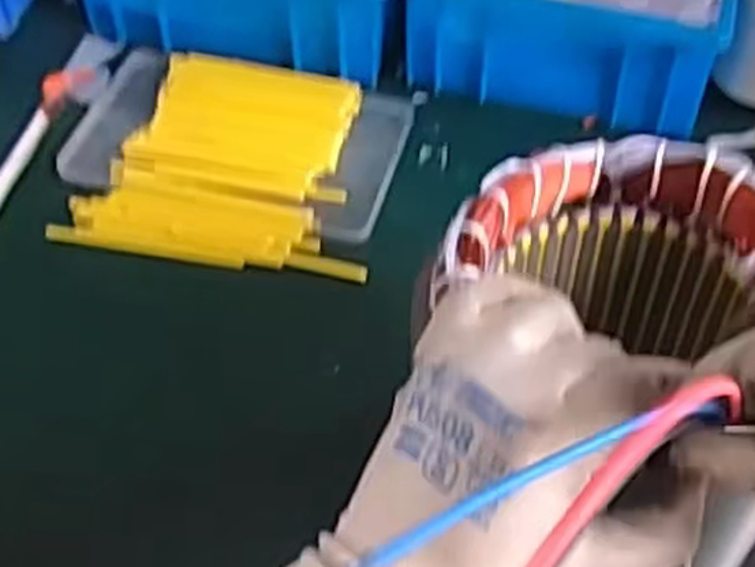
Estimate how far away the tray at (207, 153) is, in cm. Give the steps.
Opposite edges: (62, 145), (385, 198)
Real size: about 19.4 cm
Size in pixels = sqrt((385 - 62)^2 + (198 - 145)^2) = 327 px
Focal length: about 1050 px
Depth = focal length * real size / size in pixels = 1050 * 19.4 / 327 = 62.3 cm
